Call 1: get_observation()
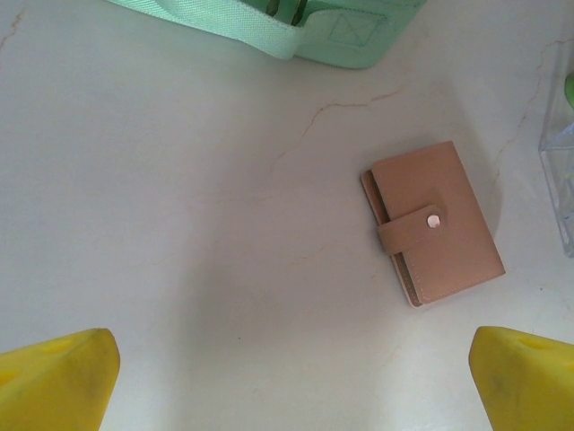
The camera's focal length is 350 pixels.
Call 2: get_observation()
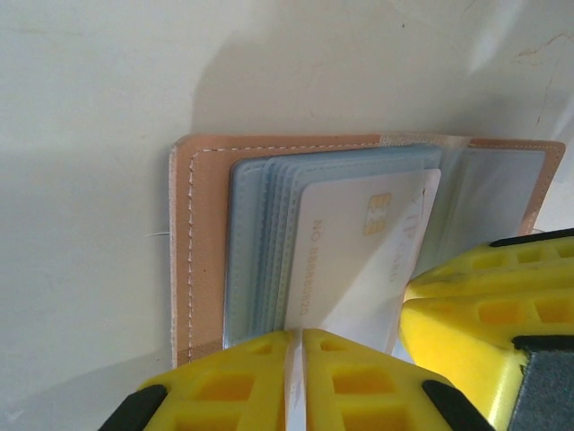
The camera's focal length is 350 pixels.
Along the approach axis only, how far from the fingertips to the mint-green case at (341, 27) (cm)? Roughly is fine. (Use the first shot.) 18
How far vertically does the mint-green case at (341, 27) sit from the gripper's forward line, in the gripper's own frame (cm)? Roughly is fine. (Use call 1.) up by 8
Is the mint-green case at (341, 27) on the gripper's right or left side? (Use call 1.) right
